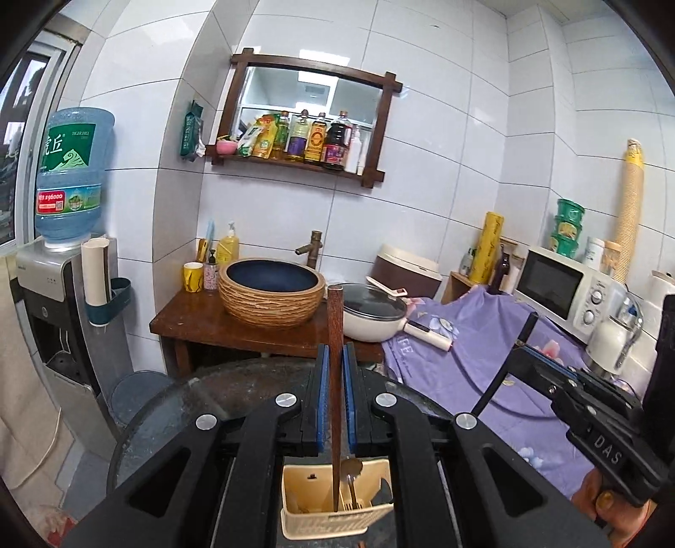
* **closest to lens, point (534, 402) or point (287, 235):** point (534, 402)
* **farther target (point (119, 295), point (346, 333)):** point (346, 333)
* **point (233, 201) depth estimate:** 101.8 centimeters
